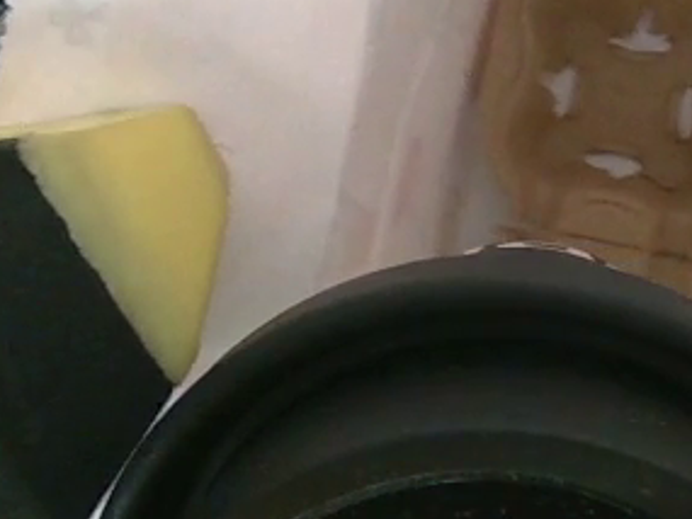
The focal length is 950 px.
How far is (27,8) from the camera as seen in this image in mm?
134

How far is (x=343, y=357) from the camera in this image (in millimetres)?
91

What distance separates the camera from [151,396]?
124 mm

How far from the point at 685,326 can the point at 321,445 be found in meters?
0.035

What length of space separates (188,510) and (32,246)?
38 millimetres

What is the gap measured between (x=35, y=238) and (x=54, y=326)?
1.0cm

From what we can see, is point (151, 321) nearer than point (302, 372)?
No

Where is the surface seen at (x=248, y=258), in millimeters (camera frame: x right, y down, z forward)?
(-15, 0, 153)

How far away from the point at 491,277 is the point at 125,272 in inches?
2.00

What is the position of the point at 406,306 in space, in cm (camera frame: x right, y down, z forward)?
(0.6, 0.4, 8.8)

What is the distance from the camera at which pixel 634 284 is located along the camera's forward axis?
90mm

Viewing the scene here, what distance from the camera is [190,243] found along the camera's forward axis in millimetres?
132

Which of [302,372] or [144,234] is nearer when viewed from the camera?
[302,372]

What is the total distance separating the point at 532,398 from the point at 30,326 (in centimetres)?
6.1

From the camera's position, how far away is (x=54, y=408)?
0.116 m

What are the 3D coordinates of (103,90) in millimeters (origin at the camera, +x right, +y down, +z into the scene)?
(-32, -23, 137)

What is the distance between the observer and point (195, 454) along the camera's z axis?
0.095 m

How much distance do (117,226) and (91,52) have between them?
0.098 feet

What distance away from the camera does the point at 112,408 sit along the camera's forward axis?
121 mm

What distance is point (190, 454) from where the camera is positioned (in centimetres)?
9.5
